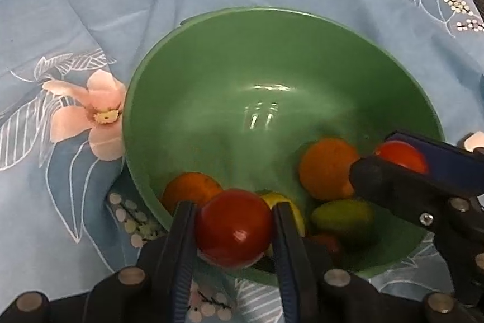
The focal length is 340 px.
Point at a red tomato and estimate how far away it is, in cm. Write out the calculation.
Position in the image: (234, 227)
Edge pixels: (234, 188), (234, 268)
Apparent size = 268 - 188 = 80 px
True size ≈ 2.7 cm
Distance from the camera = focal length · true size / apparent size = 340 · 2.7 / 80 = 11.5 cm
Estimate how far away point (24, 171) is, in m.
0.22
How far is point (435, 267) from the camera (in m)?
0.21
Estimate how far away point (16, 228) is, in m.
0.20
